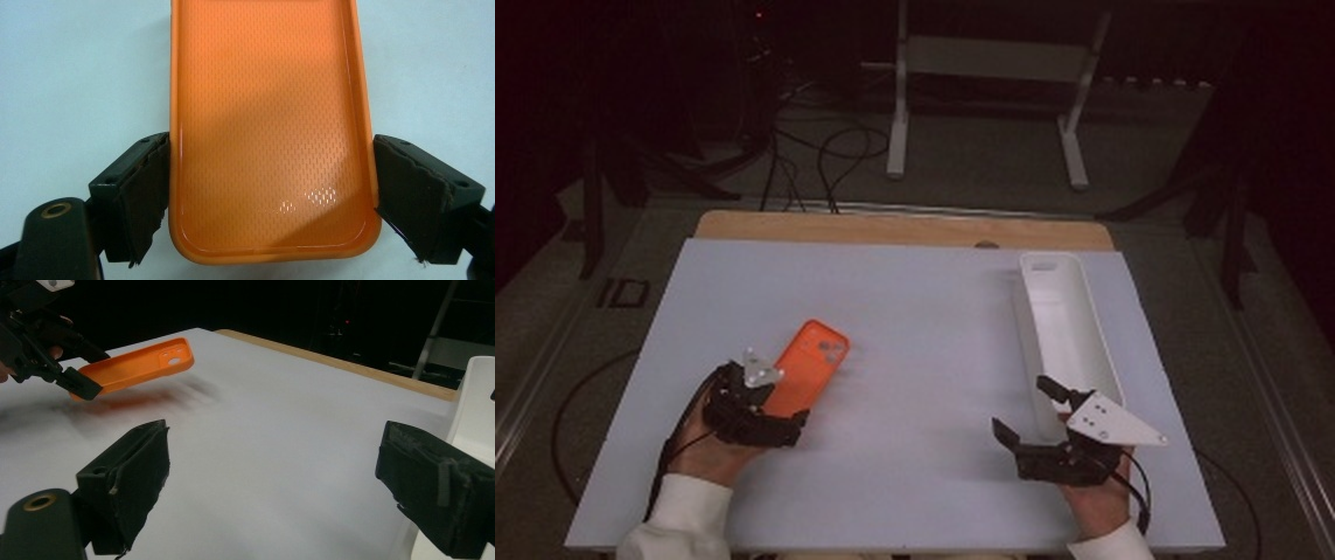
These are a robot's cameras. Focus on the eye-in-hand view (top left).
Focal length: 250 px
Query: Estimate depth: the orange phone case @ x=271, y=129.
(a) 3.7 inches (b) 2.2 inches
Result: (a) 3.7 inches
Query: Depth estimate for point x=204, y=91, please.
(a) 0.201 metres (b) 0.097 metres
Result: (b) 0.097 metres
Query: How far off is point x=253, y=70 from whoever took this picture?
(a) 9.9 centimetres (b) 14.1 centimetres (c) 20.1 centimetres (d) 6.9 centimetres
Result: (a) 9.9 centimetres
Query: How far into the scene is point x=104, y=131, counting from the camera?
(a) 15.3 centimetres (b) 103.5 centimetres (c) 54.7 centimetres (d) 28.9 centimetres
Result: (a) 15.3 centimetres
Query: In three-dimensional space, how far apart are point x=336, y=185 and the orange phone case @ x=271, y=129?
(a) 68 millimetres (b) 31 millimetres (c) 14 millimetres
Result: (b) 31 millimetres
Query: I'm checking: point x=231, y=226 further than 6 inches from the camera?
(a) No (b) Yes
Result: (a) No
